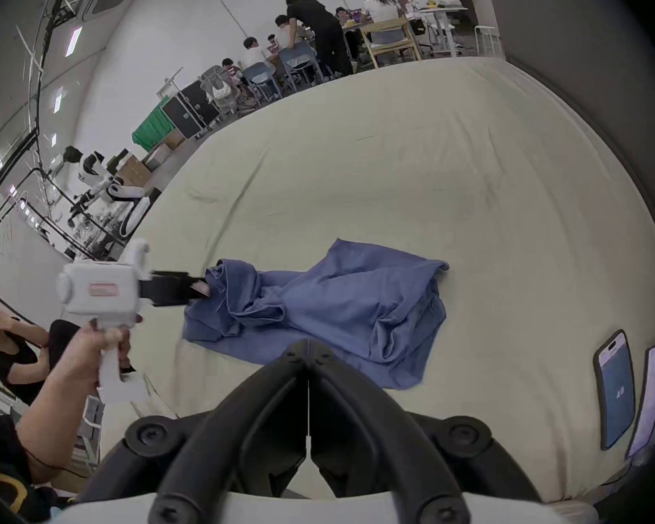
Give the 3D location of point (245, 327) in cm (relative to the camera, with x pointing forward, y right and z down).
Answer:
(34.1, -13.1, 10.8)

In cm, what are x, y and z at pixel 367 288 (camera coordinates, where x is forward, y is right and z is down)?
(28.4, 5.2, 3.3)

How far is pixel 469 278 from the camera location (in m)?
0.257

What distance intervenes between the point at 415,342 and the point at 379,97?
75.0 centimetres

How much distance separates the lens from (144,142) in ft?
19.341

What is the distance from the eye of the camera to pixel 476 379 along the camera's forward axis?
19.6cm

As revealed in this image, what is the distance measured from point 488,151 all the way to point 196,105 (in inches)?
227.84

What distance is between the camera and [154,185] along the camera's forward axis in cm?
401.2

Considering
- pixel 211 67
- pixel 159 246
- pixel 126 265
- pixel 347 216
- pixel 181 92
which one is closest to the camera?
pixel 126 265

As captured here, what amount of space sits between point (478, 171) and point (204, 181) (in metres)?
0.921

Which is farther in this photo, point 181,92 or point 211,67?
point 181,92

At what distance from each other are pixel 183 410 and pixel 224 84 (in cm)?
400.9

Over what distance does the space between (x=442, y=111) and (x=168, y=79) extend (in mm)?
8382

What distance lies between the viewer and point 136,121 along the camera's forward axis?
5407 millimetres

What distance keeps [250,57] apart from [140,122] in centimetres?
727.6

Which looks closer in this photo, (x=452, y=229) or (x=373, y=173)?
(x=452, y=229)

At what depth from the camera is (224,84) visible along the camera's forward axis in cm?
254.1

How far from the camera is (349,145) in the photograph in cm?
50.8

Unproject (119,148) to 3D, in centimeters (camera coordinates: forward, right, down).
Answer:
(568.7, -838.1, -453.5)

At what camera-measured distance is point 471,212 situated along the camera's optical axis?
299 millimetres

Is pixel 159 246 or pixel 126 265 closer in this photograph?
pixel 126 265

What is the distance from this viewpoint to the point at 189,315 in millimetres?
348

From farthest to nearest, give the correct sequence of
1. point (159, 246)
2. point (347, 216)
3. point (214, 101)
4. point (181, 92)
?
point (181, 92), point (214, 101), point (159, 246), point (347, 216)
